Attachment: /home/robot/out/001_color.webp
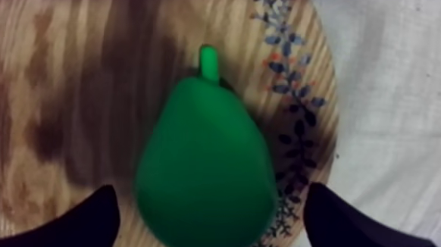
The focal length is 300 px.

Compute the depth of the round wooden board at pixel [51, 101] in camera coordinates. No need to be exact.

Approximately 14 cm.

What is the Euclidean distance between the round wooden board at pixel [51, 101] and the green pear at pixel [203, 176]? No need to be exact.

Straight line: 10 cm.

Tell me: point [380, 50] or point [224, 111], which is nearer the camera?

It looks like point [224, 111] is nearer.

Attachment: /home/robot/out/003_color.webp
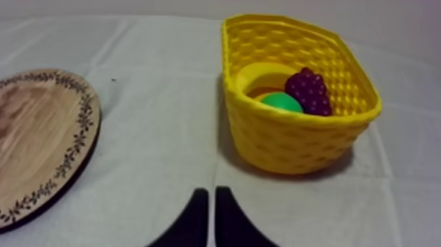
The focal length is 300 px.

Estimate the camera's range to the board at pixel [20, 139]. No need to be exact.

Roughly 34 cm.

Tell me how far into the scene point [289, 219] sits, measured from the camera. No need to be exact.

Somewhere near 29 cm.

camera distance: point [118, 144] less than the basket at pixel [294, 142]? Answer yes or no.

No.

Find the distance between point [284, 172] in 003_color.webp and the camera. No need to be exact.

I'd say 32 cm.

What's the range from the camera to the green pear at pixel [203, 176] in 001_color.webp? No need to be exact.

Its depth is about 11 cm.

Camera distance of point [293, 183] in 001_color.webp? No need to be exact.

Depth: 16 cm.

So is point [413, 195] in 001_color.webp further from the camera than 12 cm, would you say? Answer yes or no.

Yes.

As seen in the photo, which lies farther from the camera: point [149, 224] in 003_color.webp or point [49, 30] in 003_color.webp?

point [49, 30] in 003_color.webp

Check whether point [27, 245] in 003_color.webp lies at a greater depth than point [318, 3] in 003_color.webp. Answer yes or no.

No.

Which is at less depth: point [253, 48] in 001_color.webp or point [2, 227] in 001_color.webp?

The nearer one is point [253, 48] in 001_color.webp.

